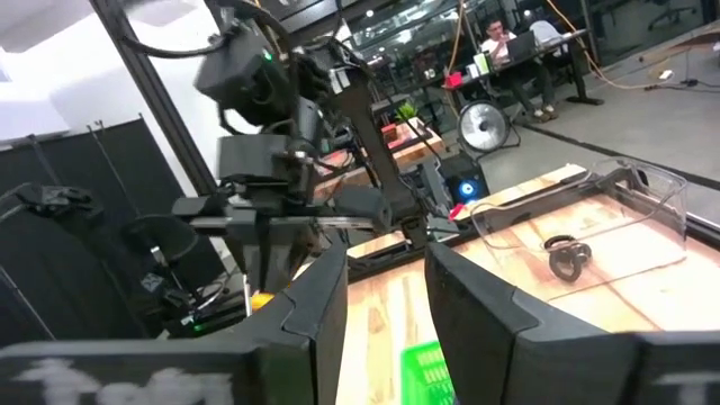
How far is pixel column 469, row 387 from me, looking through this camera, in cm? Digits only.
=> 7.7
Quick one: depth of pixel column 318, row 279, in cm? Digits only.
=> 7.9
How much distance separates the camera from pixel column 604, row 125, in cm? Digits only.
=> 322.4
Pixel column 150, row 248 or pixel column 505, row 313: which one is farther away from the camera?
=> pixel column 150, row 248
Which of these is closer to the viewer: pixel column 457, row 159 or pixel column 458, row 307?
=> pixel column 458, row 307
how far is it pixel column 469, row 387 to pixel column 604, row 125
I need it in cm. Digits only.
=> 388.7
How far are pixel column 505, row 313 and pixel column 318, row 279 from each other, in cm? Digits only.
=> 3.8
